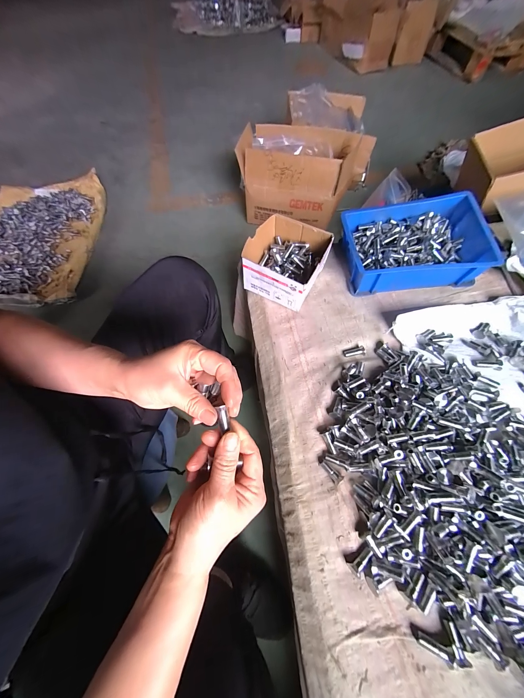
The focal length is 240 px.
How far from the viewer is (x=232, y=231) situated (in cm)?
107.5

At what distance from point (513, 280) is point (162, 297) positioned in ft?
2.22

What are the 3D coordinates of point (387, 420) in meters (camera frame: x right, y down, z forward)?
(0.188, 0.106, 0.364)

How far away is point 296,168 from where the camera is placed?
856 mm

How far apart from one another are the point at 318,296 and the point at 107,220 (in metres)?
1.13

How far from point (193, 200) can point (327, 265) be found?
0.97m

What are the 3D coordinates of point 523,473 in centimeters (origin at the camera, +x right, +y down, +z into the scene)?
(35.7, 17.1, 33.2)

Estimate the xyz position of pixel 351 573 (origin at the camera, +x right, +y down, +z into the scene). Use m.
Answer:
(0.115, 0.287, 0.310)

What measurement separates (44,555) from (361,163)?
1377 mm

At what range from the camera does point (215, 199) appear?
1182 mm

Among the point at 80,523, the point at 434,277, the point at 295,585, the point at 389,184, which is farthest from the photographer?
the point at 389,184

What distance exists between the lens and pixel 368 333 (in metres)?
0.47

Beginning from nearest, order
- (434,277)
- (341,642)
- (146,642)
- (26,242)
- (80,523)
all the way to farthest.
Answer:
(146,642), (80,523), (341,642), (434,277), (26,242)

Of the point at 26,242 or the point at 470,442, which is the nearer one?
the point at 470,442

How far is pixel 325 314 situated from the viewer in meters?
0.49

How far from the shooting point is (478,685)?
0.27m

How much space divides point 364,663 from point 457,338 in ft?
1.63

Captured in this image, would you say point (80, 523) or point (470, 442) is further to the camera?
point (470, 442)

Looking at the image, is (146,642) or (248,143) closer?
(146,642)

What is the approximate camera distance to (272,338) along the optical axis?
1.507 feet

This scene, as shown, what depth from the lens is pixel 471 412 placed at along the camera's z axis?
38.2cm

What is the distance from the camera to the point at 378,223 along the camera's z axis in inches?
20.47

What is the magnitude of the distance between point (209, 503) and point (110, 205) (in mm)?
1438
